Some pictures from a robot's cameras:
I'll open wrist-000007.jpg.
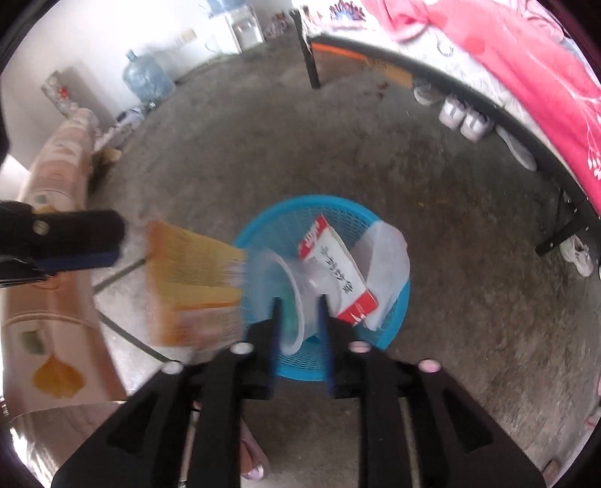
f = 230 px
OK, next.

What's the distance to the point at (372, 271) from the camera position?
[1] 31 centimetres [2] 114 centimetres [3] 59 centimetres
1
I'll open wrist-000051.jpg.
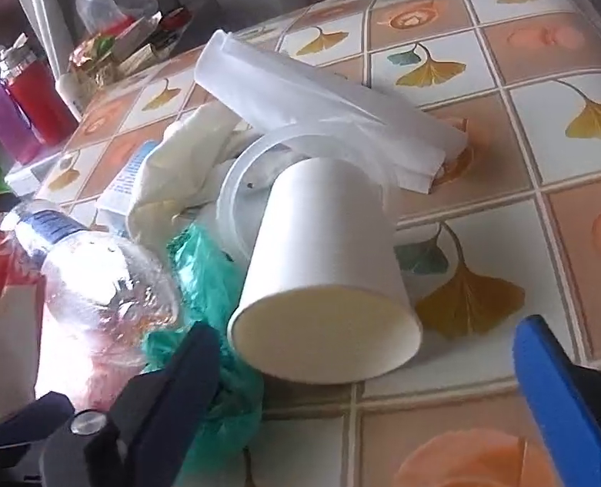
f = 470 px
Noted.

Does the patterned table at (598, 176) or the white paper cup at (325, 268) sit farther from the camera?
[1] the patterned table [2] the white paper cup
1
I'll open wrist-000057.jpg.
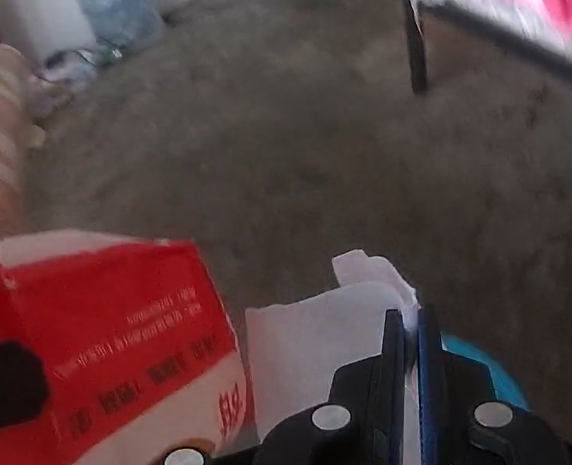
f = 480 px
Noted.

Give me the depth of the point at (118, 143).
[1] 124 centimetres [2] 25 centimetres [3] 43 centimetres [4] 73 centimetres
1
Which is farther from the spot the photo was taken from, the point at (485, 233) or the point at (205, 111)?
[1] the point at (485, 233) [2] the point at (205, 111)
2
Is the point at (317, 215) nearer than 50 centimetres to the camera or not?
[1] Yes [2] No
2
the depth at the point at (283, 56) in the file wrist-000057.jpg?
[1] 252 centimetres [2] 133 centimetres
2
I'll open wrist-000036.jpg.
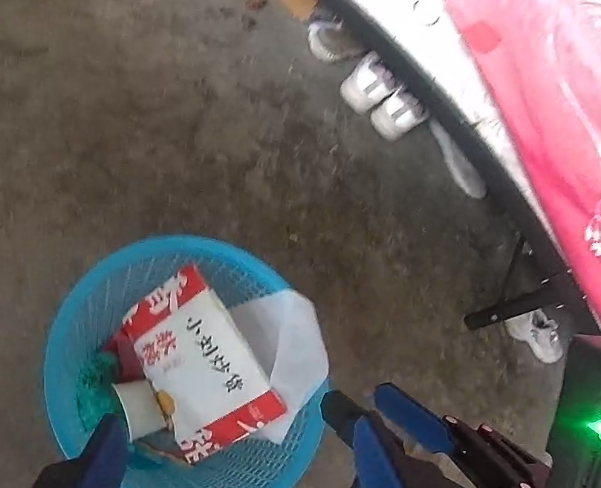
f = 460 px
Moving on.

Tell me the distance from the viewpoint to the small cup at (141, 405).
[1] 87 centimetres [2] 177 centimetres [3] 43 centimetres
3
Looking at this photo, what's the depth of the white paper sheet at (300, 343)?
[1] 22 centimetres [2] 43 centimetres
2
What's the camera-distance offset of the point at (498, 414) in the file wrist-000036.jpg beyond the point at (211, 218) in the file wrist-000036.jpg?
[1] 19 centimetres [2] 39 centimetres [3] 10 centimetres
1
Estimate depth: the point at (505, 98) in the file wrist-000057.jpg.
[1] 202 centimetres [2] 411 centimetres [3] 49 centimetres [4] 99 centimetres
4
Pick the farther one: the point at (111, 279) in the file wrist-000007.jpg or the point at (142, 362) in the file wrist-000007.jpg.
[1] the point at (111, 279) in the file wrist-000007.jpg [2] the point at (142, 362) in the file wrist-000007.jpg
1
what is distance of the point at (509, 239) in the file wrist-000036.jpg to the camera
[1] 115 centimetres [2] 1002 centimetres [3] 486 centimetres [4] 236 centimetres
1
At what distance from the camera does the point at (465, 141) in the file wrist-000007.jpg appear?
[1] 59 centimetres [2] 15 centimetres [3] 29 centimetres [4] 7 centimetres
1
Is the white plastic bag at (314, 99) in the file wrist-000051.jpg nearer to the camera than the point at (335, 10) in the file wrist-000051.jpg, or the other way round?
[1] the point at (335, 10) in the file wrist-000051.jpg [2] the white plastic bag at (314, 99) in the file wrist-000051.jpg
2
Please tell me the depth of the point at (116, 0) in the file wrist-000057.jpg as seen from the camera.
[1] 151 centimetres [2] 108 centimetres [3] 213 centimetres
1
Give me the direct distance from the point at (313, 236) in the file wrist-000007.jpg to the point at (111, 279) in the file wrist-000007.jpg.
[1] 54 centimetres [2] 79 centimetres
2
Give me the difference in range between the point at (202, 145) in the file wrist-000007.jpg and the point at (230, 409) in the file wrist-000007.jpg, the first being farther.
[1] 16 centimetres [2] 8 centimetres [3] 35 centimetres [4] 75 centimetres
4
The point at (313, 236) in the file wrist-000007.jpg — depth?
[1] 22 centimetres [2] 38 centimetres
2
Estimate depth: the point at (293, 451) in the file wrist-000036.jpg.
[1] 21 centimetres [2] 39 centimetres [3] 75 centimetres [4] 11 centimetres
2
